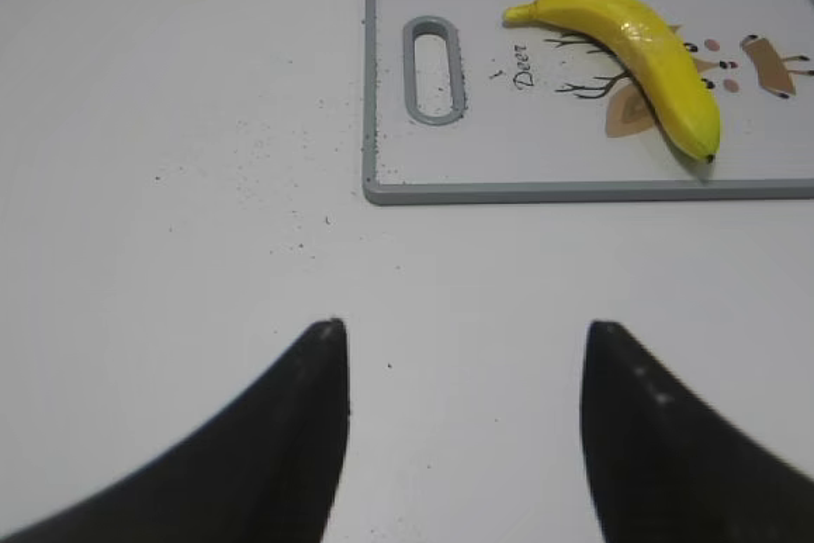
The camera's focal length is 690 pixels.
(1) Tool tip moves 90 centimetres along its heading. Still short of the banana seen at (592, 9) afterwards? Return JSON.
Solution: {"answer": false}
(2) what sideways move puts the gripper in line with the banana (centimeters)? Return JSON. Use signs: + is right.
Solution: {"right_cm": 9.4}
